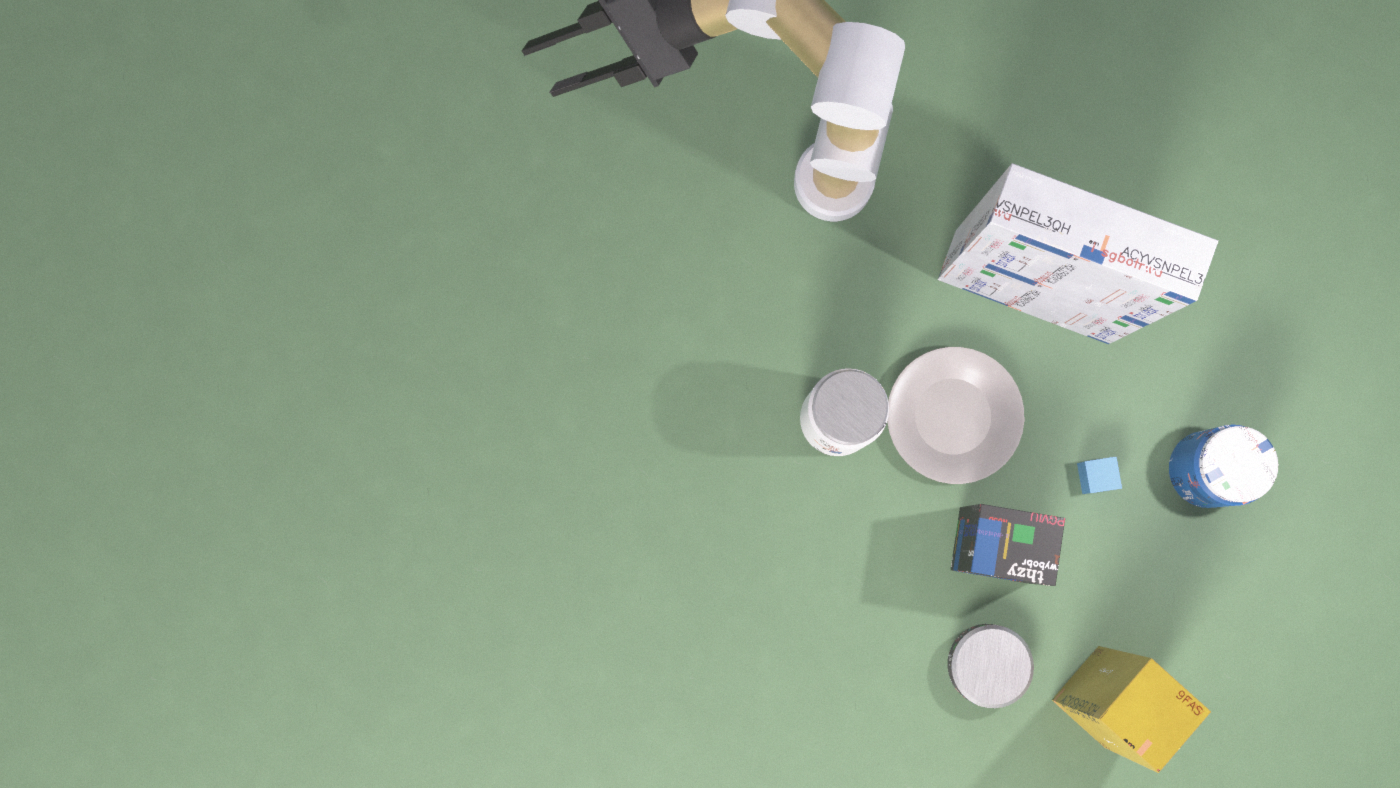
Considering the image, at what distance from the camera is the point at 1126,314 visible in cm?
151.5

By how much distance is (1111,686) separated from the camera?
1.486m

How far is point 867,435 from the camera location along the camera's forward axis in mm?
1516

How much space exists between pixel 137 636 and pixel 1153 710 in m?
1.029

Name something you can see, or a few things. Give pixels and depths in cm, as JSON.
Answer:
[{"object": "plate", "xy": [955, 415], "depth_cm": 165.5}, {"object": "can", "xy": [990, 665], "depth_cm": 159.8}]

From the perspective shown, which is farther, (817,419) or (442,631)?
(442,631)

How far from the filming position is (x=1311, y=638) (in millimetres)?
1638

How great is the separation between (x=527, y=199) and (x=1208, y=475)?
0.763 meters

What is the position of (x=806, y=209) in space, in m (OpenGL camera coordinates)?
(0.115, 0.199, -1.671)

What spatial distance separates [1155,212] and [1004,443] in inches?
12.02

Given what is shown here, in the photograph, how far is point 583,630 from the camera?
1.633 metres

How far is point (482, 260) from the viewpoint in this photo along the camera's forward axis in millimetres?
1672

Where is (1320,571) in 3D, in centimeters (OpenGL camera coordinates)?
(65.8, -18.8, -164.5)

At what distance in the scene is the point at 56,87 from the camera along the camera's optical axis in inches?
66.44

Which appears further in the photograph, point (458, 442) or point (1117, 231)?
point (458, 442)

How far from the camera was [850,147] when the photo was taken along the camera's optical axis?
1442 millimetres

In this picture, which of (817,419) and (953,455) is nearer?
(817,419)

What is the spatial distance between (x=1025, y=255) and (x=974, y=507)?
0.271 m
